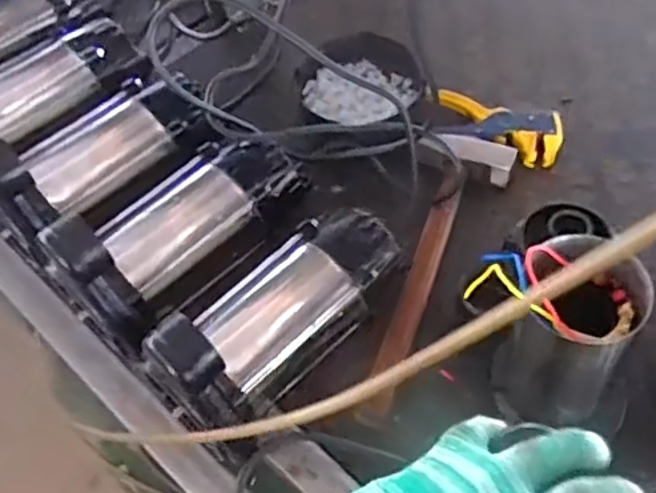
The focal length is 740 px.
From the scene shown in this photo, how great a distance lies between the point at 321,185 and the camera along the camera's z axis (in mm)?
800

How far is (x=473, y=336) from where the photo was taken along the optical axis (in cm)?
41.0

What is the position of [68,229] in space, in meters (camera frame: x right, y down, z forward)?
(-0.201, -0.013, 0.598)

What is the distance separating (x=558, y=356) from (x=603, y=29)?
19.28 inches

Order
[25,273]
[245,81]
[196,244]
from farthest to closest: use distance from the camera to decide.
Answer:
[245,81], [25,273], [196,244]

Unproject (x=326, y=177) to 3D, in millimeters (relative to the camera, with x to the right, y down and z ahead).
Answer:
(-1, -76, 829)

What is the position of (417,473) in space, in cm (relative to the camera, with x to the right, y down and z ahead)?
(4.4, 11.3, 36.4)

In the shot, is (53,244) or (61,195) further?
(61,195)

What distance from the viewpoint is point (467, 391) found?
2.090 ft

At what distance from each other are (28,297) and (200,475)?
263 millimetres

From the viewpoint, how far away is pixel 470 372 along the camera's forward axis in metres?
0.640

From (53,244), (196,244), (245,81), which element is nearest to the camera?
(53,244)

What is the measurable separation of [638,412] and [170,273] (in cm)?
43.1

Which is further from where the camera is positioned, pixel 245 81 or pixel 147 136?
pixel 245 81

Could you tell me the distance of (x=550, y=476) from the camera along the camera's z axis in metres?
0.352

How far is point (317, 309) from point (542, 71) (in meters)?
0.424

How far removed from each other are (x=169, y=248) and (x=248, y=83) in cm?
25.6

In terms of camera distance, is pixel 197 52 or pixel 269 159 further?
pixel 197 52

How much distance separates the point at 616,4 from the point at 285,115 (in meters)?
0.422

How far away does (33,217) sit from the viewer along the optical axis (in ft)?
2.238

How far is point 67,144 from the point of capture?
74.0 centimetres

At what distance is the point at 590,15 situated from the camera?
2.826ft

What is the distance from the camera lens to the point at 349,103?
0.829 meters
